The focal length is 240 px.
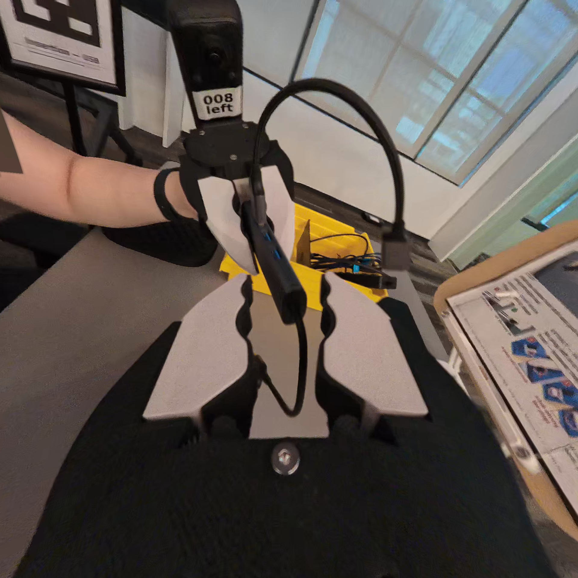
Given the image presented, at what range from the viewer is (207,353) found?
7.9 centimetres

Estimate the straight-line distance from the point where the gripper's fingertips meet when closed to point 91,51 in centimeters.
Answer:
90.2

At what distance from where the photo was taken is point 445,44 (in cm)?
211.8

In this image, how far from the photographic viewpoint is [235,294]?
4.26 inches

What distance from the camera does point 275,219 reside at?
0.186 meters

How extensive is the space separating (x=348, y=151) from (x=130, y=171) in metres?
2.801

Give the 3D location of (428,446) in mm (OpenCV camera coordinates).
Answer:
(32, 36, 56)

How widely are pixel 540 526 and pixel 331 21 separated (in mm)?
3591

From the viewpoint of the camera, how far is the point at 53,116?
1.849m

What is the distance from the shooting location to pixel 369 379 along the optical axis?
0.071 m

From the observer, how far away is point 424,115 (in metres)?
2.474

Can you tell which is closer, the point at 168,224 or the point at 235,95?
the point at 235,95

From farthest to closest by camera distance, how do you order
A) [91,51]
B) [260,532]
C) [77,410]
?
1. [91,51]
2. [77,410]
3. [260,532]

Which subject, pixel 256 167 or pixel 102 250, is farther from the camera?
pixel 102 250

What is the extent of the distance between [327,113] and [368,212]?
1.209 metres

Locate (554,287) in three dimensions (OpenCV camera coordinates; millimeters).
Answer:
(356, -2, 325)

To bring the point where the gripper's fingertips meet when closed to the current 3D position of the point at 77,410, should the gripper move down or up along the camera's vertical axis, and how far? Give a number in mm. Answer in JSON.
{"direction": "down", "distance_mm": 132}

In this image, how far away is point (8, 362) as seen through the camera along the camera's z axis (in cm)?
25.2

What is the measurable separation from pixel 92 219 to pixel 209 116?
0.268m

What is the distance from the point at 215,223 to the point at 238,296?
0.316 ft

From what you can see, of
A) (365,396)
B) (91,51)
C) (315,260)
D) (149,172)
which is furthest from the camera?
(91,51)

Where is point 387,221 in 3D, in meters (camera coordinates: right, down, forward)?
(1.305, -0.888, 3.200)

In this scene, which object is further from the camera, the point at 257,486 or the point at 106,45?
the point at 106,45

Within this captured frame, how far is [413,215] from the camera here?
3.156 m

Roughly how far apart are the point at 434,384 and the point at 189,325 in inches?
3.27

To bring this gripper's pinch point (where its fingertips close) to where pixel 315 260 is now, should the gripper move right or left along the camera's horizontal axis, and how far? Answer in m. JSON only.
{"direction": "right", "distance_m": 0.060}

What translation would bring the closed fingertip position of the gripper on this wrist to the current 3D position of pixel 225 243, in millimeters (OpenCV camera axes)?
(-46, -27, 35)
